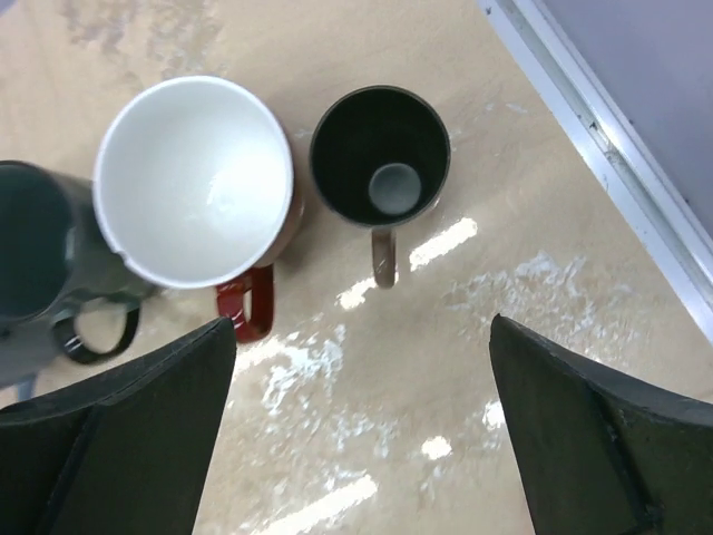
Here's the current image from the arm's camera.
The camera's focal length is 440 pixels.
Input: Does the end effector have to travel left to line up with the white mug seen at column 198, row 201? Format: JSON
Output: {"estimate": true}
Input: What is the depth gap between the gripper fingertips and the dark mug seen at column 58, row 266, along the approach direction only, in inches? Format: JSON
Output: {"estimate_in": 4.0}
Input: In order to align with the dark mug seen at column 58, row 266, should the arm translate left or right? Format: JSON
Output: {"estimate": "left"}
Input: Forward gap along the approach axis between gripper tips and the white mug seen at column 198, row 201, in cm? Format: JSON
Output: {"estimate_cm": 13.0}
